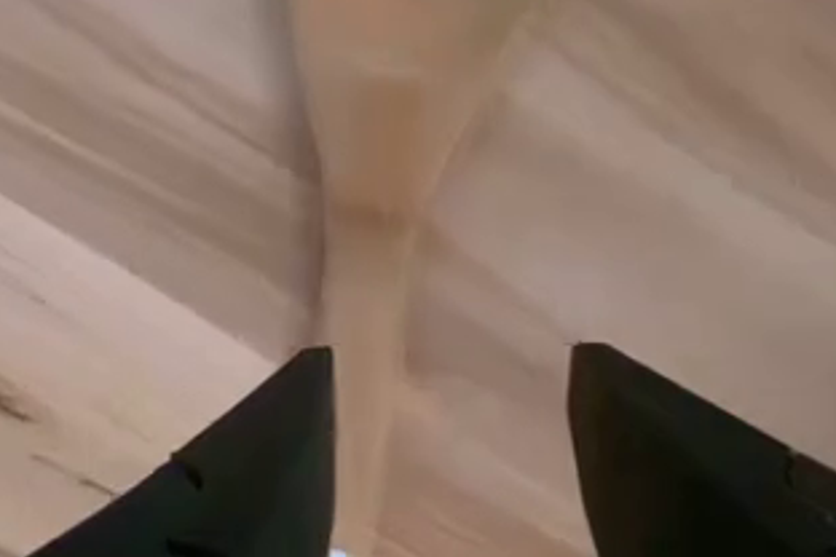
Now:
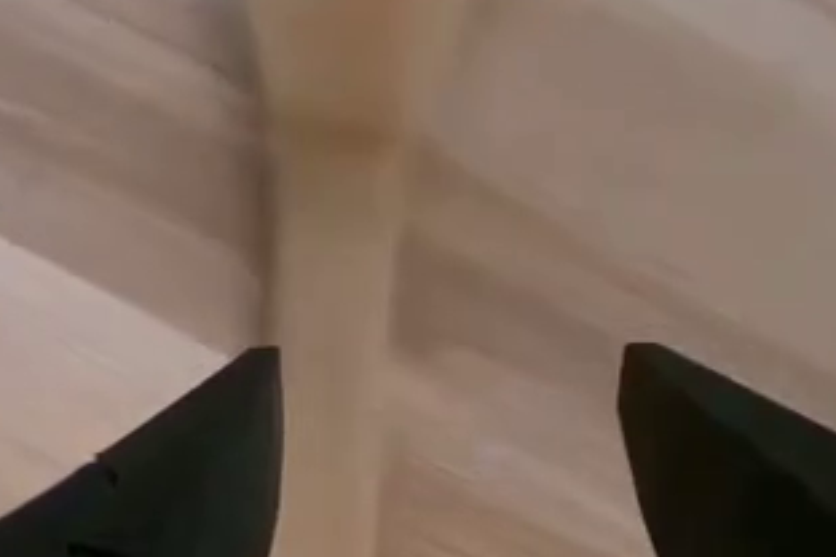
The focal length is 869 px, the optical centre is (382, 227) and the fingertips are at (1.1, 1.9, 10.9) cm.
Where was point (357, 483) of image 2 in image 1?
[368, 466]
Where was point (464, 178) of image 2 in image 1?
[456, 252]
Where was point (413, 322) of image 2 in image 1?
[416, 352]
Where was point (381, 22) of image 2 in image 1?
[407, 146]
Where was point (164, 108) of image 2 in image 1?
[255, 193]
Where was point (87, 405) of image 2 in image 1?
[173, 395]
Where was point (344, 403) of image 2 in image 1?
[363, 407]
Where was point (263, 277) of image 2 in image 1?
[314, 312]
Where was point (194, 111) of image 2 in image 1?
[276, 197]
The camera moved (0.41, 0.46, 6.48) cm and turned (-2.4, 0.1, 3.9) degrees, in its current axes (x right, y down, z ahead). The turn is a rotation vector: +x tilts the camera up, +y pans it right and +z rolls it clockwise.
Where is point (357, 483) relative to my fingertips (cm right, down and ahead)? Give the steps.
In image 1: (368, 466)
Lens distortion: small
Corrected for the turn = (368, 466) rotated by (2.4, -0.1, -3.9) degrees = (382, 428)
Shift in y = 428 - 483 = -55 px
Pixels from centre = 428 - 227 = 201 px
Depth = (focal length × move down - pixels from centre × move ahead) / shift = (869 × 0.46 - 201 × 6.48) / (-55) = (399.74 - 1302.48) / (-55) = -902.74 / (-55) = 16.4 cm
Right of the camera = (x - centre x) × depth / focal length = (357 - 382) × 16.4 / 869 = -0.5 cm
Down from the camera = (y - centre y) × depth / focal length = (483 - 227) × 16.4 / 869 = 4.8 cm
From the fingertips = (right, down, depth) - fingertips = (-0.5, 4.8, 16.4) - (1.1, 1.9, 10.9) = (-1.6, 2.9, 5.5) cm
Between the fingers? no
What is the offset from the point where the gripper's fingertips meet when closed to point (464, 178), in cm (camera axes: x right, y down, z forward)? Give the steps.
In image 1: (456, 252)
Lens distortion: small
Corrected for the turn = (456, 252) rotated by (2.4, -0.1, -3.9) degrees = (455, 211)
Shift in y = 211 - 178 = 33 px
Pixels from centre = 211 - 227 = -16 px
Depth = (focal length × move down - pixels from centre × move ahead) / shift = (869 × 0.46 - (-16) × 6.48) / 33 = (399.74 - (-103.68)) / 33 = 503.42 / 33 = 15.3 cm
Right of the camera = (x - centre x) × depth / focal length = (464 - 382) × 15.3 / 869 = 1.4 cm
Down from the camera = (y - centre y) × depth / focal length = (178 - 227) × 15.3 / 869 = -0.9 cm
From the fingertips = (right, down, depth) - fingertips = (1.4, -0.9, 15.3) - (1.1, 1.9, 10.9) = (0.3, -2.8, 4.4) cm
Between the fingers? no
